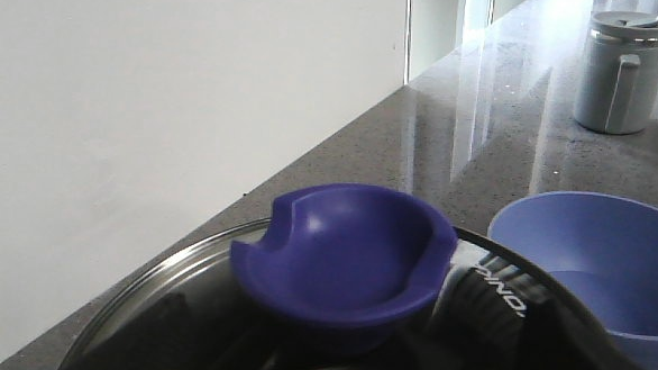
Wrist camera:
To line up with the light blue bowl seen at (640, 267), the gripper must shift right.
The fingertips would come level with the light blue bowl seen at (640, 267) after a forward move of 25.2 centimetres.
